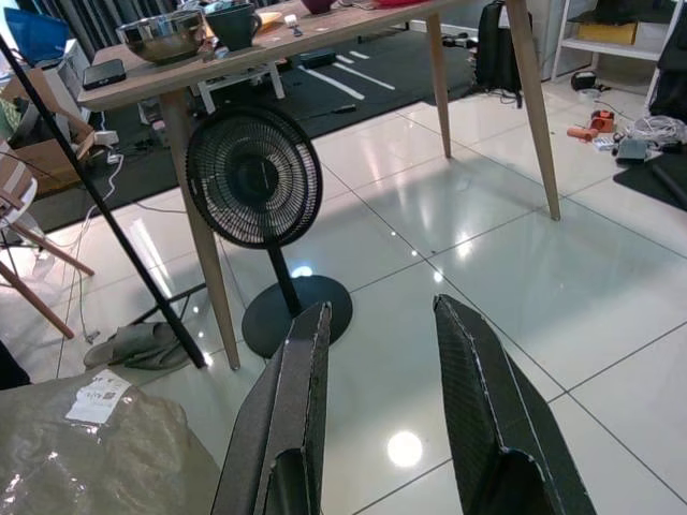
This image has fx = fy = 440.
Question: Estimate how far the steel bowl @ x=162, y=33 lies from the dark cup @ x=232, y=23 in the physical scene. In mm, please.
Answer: 130 mm

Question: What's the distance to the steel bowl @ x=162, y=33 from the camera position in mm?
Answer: 777 mm.

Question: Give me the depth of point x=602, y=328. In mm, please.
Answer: Its depth is about 992 mm.

